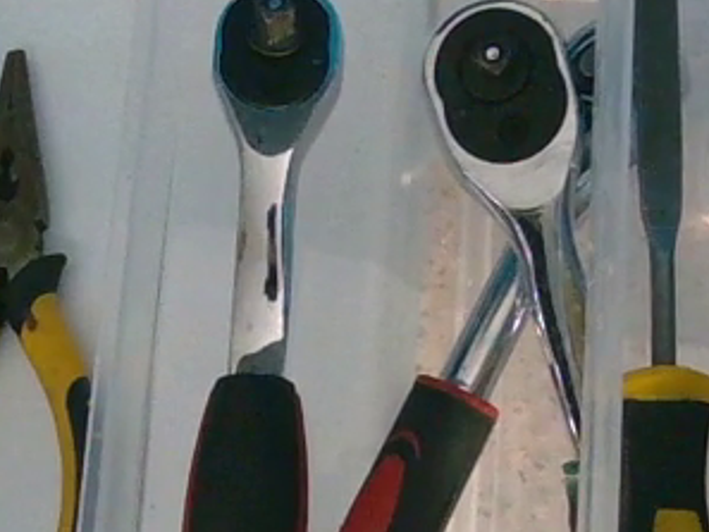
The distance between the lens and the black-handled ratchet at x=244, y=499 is 17.3cm.
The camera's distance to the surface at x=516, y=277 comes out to 18.4cm.
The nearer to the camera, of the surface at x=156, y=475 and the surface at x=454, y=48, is the surface at x=454, y=48.
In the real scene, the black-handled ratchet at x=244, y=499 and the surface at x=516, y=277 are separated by 6.8cm, point to point.
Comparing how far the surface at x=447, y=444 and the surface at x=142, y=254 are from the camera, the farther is the surface at x=142, y=254.
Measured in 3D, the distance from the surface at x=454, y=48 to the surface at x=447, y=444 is 7.4cm.
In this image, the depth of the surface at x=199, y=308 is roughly 27.2cm.
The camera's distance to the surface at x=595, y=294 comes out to 16.0cm.
